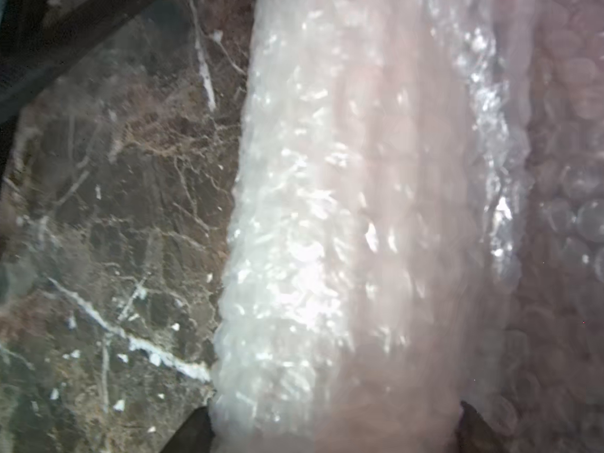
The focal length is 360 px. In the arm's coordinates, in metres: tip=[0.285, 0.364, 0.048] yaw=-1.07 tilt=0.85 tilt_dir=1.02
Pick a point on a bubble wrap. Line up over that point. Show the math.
Bubble wrap: at (369, 351)
Spot straight below the gripper: (328, 424)
Gap right in the image ≈ 0.020 m
Gap up in the image ≈ 0.020 m
Image right, in the arm's axes = (cos(yaw), sin(yaw)) = (cos(-1.07), sin(-1.07)) = (0.480, -0.877)
Image up, in the arm's axes = (-sin(yaw), cos(yaw)) = (0.877, 0.480)
Move = gap right * image right + gap up * image up = 0.020 * (0.480, -0.877) + 0.020 * (0.877, 0.480) = (0.027, -0.008) m
Goal = tip + move = (0.285, 0.364) + (0.027, -0.008) = (0.312, 0.356) m
Distance to move = sqrt(0.027^2 + (-0.008)^2) = 0.028 m
Already lined up (within 0.02 m)? 0.028 >= 0.02, so no
